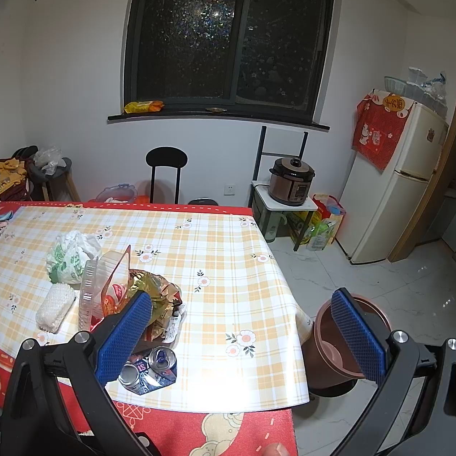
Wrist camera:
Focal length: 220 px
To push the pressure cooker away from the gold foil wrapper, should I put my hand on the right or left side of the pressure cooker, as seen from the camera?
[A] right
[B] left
[B]
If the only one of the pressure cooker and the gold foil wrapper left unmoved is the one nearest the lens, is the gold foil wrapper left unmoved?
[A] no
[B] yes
[B]
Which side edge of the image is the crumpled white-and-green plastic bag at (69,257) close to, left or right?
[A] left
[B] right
[A]
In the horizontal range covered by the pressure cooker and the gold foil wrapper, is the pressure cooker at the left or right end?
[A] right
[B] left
[A]
